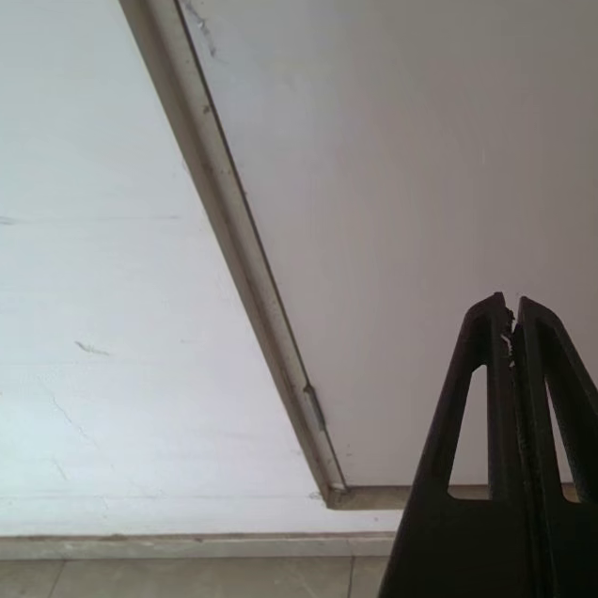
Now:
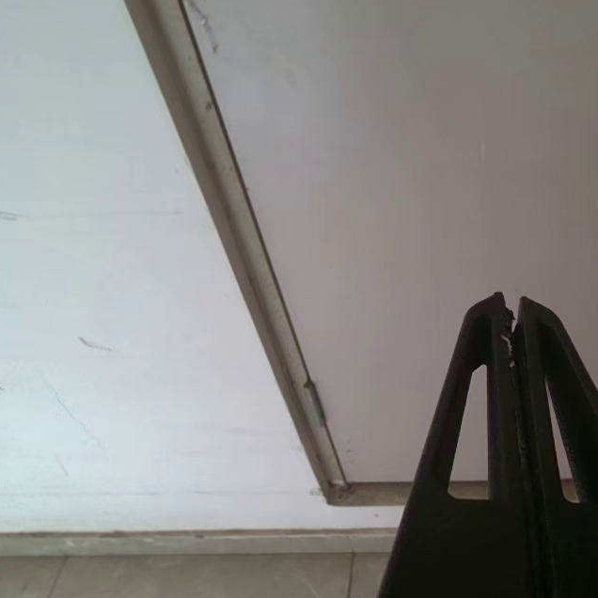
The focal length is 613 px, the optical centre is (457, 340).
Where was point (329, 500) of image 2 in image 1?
[329, 504]
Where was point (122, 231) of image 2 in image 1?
[119, 236]
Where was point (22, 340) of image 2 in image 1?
[19, 345]
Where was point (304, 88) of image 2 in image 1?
[302, 92]
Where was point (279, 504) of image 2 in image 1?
[279, 508]
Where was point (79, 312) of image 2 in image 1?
[76, 317]
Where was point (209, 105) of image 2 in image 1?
[206, 109]
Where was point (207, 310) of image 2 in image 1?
[205, 315]
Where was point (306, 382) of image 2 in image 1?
[306, 386]
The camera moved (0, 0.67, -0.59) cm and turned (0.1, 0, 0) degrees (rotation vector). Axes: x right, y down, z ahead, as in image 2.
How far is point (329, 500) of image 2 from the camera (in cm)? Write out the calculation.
Same point in image 1: (329, 504)
Lens distortion: small
With the camera's turn undone = (329, 504) rotated by (-0.1, 0, 0) degrees = (329, 505)
Parallax in y = 505 - 500 = 5 px, too small to triangulate
Depth: about 108.6 cm
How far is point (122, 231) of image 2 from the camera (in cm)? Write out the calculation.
Same point in image 1: (119, 236)
Lens distortion: small
With the camera's turn undone = (119, 236) rotated by (-0.1, 0, 0) degrees = (119, 237)
Parallax in y = 237 - 231 = 6 px, too small to triangulate
Depth: about 65.1 cm
